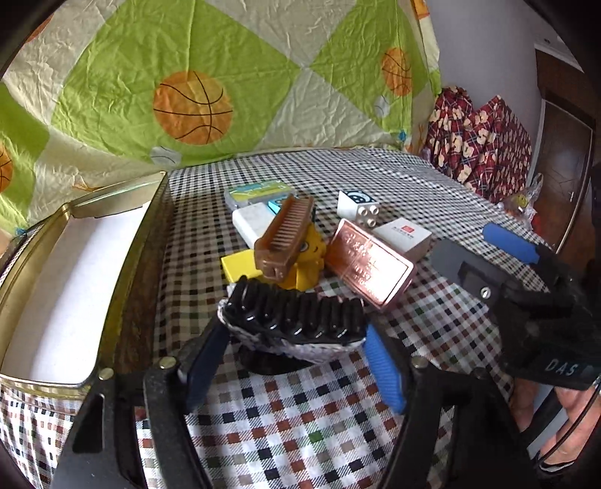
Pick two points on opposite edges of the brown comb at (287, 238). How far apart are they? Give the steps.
True size ≈ 2.6 cm
Edges: (266, 229), (301, 244)
Size in the image = √((301 - 266)² + (244 - 229)²) = 38 px
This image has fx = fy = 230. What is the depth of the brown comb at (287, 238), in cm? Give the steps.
Distance = focal length × true size / size in the image = 230 × 2.6 / 38 = 15.7 cm
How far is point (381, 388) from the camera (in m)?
0.077
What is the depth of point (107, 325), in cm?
8.1
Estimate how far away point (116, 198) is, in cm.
25.1
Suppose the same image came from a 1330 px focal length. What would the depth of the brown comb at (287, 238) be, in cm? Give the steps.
Distance = focal length × true size / size in the image = 1330 × 2.6 / 38 = 91.0 cm
